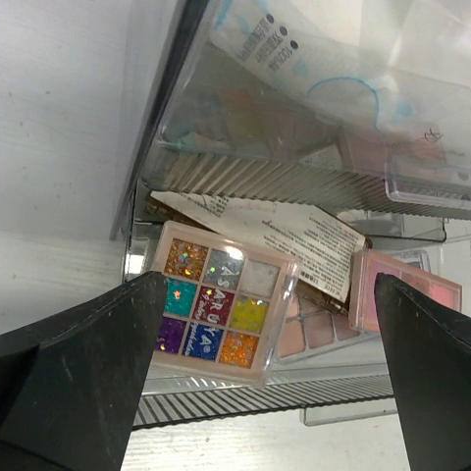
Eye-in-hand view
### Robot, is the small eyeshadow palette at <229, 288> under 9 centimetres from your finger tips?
yes

